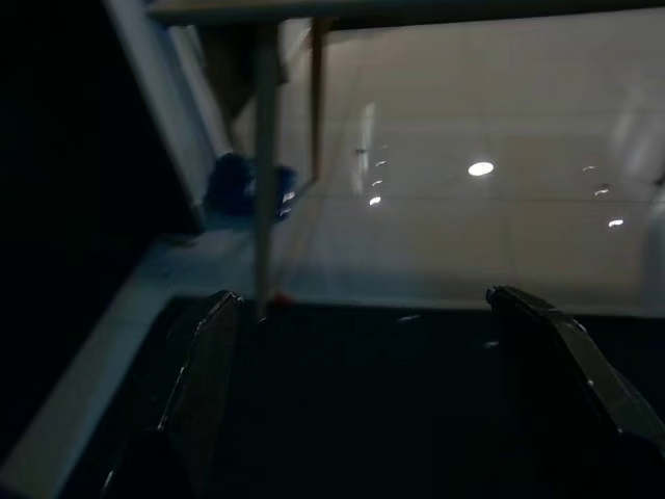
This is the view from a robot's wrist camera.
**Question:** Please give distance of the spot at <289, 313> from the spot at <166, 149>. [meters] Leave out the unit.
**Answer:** 0.554

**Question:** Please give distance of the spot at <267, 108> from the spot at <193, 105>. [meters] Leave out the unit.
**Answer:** 0.608

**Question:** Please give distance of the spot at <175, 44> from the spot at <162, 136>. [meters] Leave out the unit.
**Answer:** 0.263

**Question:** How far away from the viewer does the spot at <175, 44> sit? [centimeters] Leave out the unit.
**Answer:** 116.0

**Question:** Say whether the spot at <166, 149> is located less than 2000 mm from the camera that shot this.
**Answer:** yes

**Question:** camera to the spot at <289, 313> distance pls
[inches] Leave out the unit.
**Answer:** 43.0

